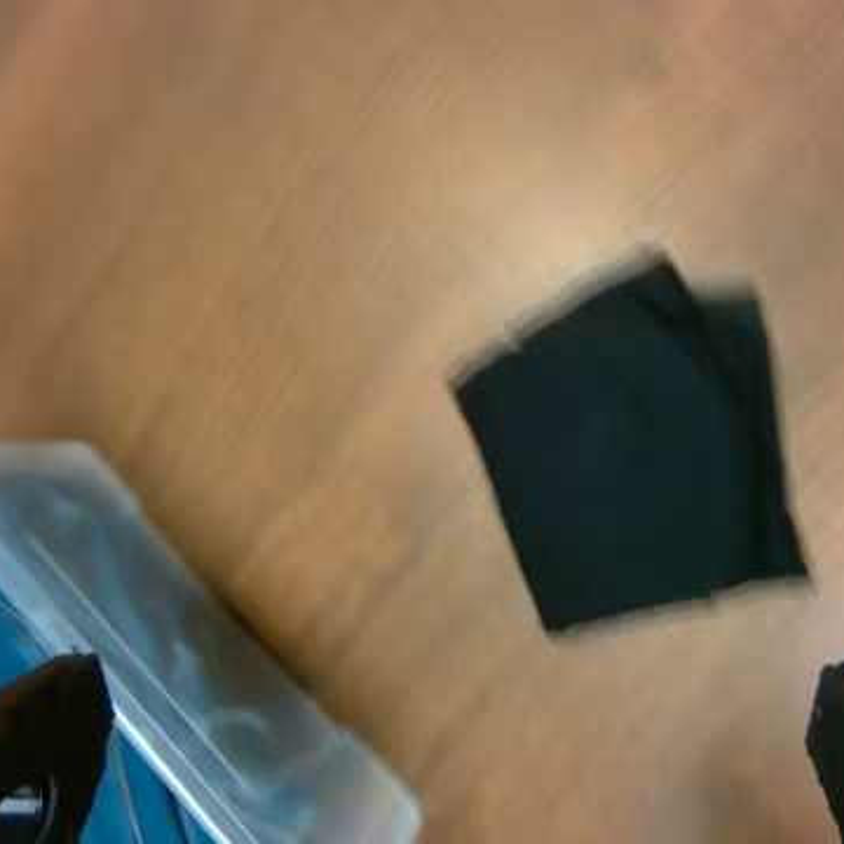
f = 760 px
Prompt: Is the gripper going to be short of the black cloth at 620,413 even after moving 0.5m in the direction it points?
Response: No.

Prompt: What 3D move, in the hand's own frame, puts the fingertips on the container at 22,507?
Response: Left: 0.251m, down: 0.153m, forward: 0.297m.

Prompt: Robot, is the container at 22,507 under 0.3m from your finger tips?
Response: No.

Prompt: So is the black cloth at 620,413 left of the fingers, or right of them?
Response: Right.

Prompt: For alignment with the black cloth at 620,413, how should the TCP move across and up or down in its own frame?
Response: Right: 0.080m, down: 0.089m.

